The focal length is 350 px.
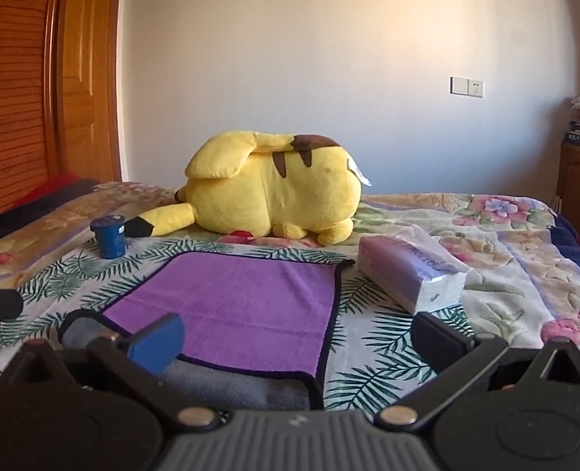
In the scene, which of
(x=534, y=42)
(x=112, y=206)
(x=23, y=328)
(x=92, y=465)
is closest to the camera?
(x=92, y=465)

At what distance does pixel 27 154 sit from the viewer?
77.2cm

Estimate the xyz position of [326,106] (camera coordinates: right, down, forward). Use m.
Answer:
(0.173, -0.630, 1.598)

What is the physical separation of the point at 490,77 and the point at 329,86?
2.672ft

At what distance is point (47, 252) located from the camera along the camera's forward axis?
0.59 m

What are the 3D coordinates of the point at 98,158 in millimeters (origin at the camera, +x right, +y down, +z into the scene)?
(-1090, -434, 1717)

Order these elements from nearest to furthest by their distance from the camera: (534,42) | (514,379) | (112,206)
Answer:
(514,379), (112,206), (534,42)

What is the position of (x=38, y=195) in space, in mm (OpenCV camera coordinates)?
(-727, -114, 800)

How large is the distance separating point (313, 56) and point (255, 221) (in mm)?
1183

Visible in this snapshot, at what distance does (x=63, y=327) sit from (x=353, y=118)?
1.54 metres

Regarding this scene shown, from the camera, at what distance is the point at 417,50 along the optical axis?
140.2 centimetres

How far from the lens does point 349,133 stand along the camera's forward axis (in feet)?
5.32

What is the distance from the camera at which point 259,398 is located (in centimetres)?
27.2

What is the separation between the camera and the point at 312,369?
32.7 cm

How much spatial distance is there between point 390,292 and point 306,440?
435 millimetres

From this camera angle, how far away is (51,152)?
2.811ft

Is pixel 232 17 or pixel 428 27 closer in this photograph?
pixel 428 27

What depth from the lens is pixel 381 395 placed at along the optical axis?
29.2cm

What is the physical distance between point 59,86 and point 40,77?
0.254 ft

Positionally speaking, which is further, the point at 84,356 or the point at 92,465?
the point at 84,356

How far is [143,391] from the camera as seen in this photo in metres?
0.06

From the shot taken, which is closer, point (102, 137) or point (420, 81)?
point (420, 81)

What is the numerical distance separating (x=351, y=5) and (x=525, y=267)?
1.45 m
